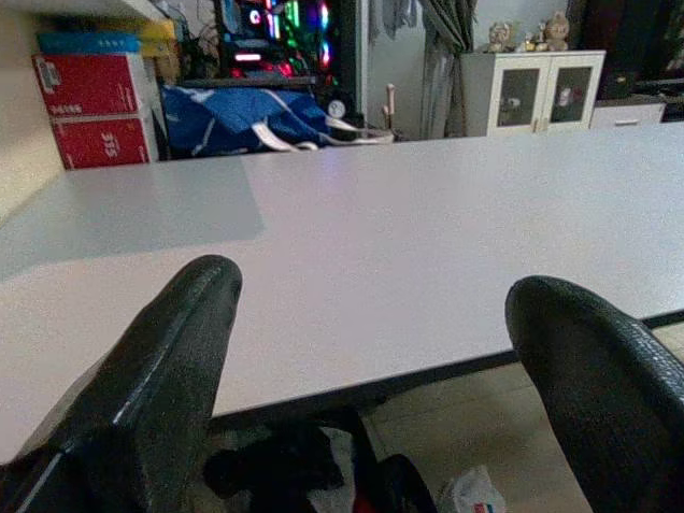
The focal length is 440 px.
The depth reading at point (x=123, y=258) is 45.6 centimeters.
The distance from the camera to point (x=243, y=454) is 73.7 centimeters.
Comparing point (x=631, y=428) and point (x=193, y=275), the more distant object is point (x=193, y=275).
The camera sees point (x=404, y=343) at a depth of 31.2 centimeters.
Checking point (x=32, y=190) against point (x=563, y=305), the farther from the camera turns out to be point (x=32, y=190).
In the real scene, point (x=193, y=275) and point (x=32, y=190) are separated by 77.3 centimeters, point to point.
